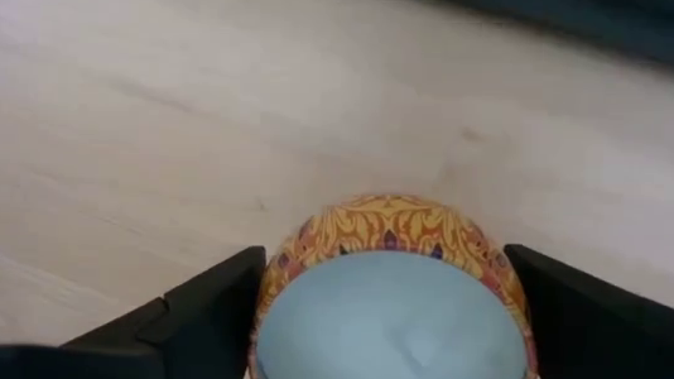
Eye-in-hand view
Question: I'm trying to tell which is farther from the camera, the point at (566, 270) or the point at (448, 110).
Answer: the point at (448, 110)

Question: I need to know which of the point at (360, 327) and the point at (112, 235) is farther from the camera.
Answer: the point at (112, 235)

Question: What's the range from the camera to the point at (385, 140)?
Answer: 15.5 cm

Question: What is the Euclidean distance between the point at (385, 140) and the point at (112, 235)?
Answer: 12.9 cm

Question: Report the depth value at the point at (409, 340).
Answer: 8.2 cm

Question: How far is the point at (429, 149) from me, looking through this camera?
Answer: 15.2 cm

